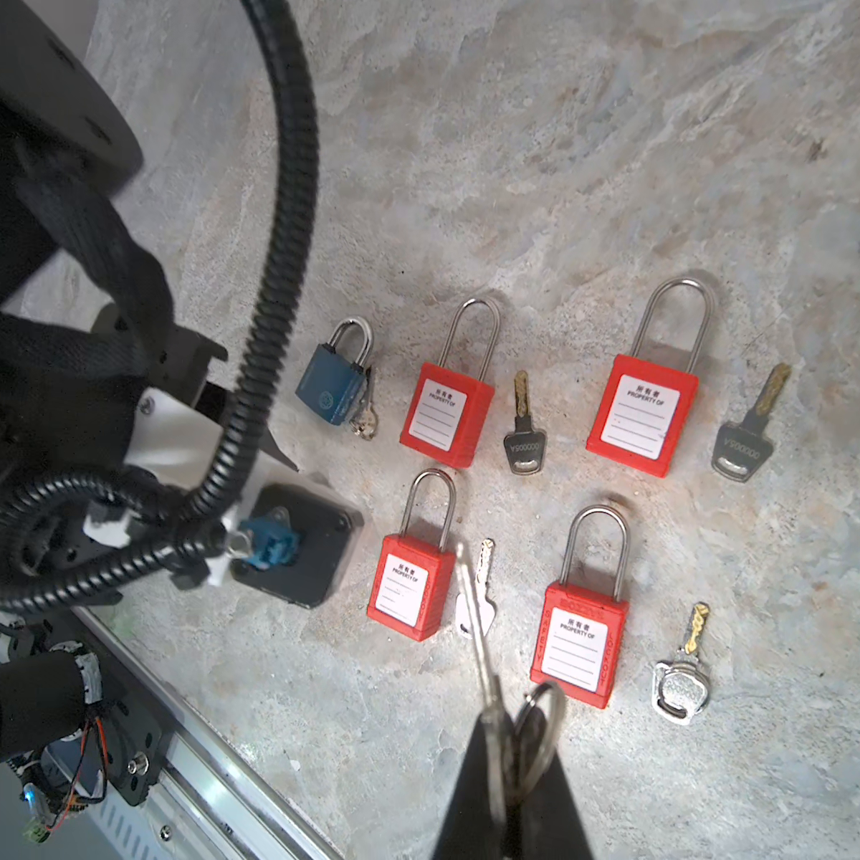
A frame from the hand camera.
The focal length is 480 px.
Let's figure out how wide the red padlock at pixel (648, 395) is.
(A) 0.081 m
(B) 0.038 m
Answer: B
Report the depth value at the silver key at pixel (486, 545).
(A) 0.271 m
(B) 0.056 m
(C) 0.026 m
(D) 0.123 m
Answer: A
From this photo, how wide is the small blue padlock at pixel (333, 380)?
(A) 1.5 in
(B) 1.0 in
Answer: A
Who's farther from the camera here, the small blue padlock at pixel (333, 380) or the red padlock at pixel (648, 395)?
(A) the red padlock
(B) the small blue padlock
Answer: B
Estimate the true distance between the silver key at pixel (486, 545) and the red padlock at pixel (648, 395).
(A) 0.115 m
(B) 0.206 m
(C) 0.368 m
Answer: A
